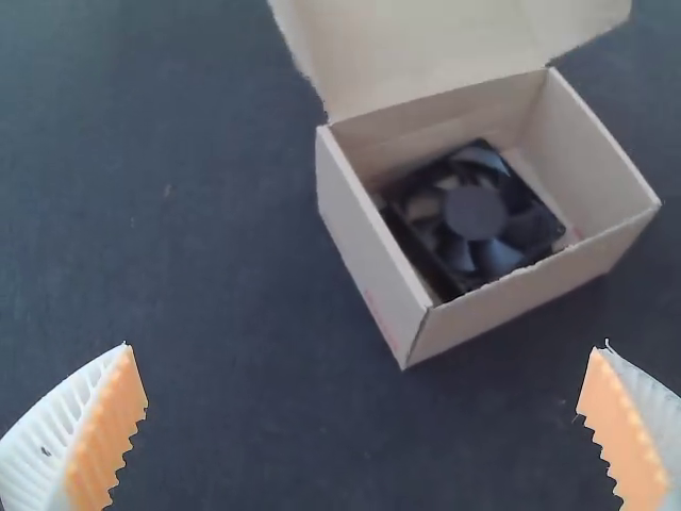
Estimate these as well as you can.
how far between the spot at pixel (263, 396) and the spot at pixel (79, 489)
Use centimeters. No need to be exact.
About 25 cm.

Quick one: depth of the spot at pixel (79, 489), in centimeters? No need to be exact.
Around 9 cm.

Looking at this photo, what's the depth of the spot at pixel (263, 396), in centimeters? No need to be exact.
The spot at pixel (263, 396) sits about 34 cm away.

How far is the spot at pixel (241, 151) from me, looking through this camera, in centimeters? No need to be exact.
That's 43 cm.

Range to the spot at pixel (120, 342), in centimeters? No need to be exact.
34 cm or so.

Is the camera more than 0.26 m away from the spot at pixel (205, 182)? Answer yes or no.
Yes.

